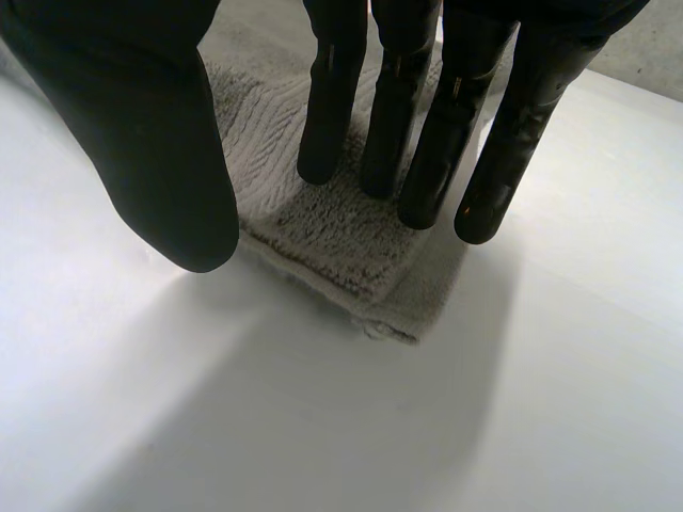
Question: From the camera's point of view, is the spot at pixel (667,108) more than 0.3 m away? Write 1 for yes and 0 for no.
Answer: 1

Question: Quick sanity check: the spot at pixel (645,95) more than 0.2 m out from the camera? Write 1 for yes and 0 for no.
Answer: 1

Question: Determine the distance from the spot at pixel (645,95) to the spot at pixel (667,108). Report lengths in meters.
Answer: 0.045 m.

Question: How far into the scene is the spot at pixel (604,61), counting from the camera in meters?
Answer: 0.565 m.

Question: What distance is the spot at pixel (631,84) from the camera at in meters?
Answer: 0.563 m.

Question: Next, the distance between the spot at pixel (604,61) and the spot at pixel (631,84). Report lengths in meters.
Answer: 0.048 m.

